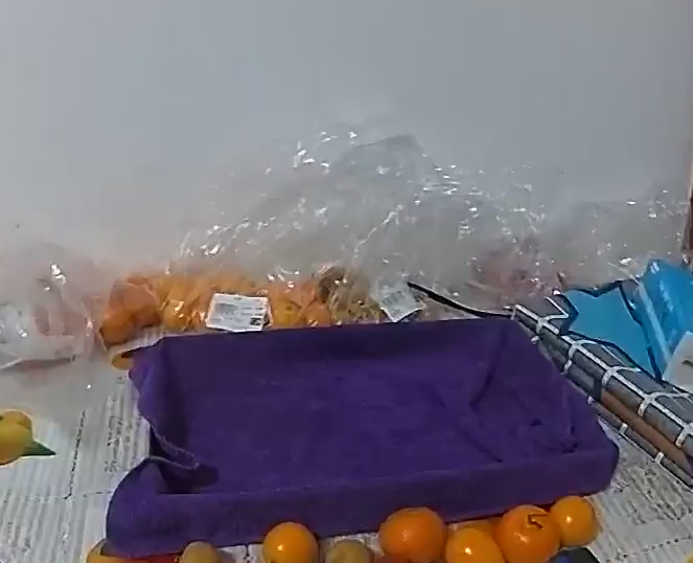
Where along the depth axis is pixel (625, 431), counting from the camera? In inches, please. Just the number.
19.5
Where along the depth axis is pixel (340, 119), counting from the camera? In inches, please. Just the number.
26.9
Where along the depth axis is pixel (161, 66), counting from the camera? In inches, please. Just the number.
24.2
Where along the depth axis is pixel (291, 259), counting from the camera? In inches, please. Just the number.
26.3
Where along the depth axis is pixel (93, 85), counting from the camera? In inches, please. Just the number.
23.9
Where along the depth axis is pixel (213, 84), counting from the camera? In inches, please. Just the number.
25.0
